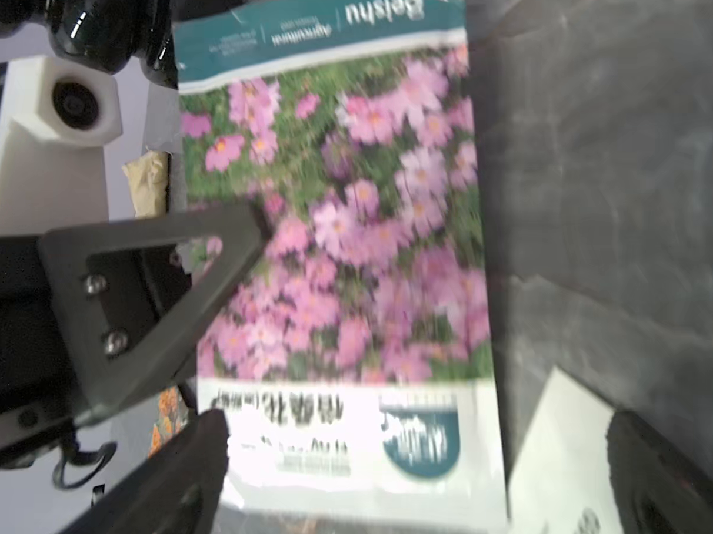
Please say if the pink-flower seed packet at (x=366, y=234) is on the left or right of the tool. left
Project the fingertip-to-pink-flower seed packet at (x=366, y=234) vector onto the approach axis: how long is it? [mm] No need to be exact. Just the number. 50
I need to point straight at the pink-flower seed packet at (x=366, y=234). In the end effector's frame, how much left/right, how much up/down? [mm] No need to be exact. left by 16, then up by 24
